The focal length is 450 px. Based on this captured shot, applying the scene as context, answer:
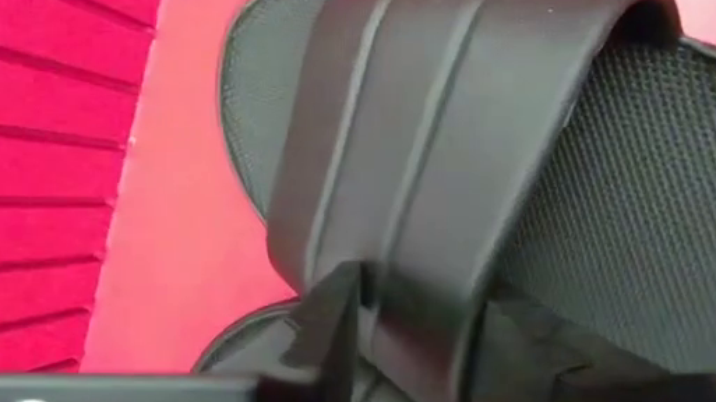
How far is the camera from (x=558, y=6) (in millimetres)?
81

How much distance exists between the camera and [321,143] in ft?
0.379

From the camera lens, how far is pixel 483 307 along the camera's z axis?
0.084m

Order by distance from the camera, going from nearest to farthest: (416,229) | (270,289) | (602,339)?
1. (602,339)
2. (416,229)
3. (270,289)

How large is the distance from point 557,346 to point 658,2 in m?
0.070

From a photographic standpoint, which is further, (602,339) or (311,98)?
(311,98)

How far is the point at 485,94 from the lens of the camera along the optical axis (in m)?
0.086

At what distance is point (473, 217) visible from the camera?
85 mm

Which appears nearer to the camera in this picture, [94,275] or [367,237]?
[367,237]

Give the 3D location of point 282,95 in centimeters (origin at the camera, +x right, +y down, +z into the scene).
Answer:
(-2.8, -3.9, 16.5)

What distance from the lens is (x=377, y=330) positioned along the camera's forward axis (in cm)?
10.4

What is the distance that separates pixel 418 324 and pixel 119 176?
19.9 cm

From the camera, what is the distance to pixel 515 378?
7.0 centimetres

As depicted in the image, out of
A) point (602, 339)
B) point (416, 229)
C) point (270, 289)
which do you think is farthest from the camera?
point (270, 289)

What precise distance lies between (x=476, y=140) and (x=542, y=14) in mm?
25

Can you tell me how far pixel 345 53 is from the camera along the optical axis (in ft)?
0.362

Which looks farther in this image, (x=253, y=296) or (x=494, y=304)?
(x=253, y=296)

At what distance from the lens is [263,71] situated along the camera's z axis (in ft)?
0.553

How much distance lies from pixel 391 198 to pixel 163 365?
0.600 ft

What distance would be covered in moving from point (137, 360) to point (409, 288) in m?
0.196

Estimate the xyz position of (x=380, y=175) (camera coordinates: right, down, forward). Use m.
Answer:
(0.005, -0.006, 0.101)

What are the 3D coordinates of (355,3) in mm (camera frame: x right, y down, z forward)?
(-1, -48, 110)
